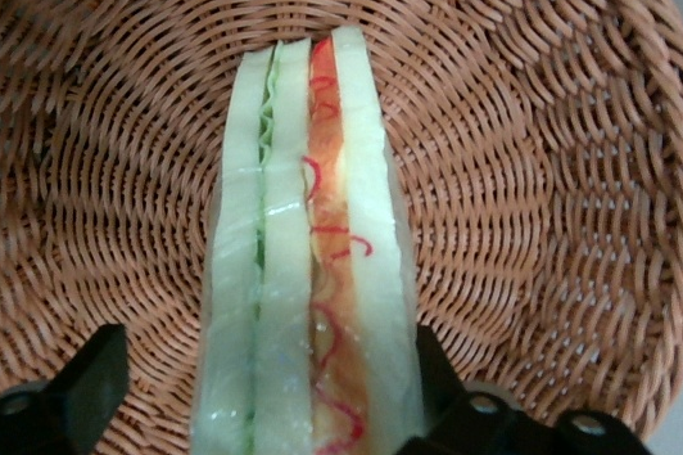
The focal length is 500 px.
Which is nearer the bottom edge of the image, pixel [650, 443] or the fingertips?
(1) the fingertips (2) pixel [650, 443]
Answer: (2)
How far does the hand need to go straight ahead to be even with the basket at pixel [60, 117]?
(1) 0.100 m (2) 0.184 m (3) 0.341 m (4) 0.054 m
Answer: (4)
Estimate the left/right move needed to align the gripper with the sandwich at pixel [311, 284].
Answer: 0.013 m to the right
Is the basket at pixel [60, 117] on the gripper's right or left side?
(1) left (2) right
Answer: (1)
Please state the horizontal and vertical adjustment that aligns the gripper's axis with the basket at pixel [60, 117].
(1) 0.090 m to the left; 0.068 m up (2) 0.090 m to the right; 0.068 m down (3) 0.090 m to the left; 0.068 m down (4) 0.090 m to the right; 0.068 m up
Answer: (1)
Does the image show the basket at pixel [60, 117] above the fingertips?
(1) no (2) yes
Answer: (2)
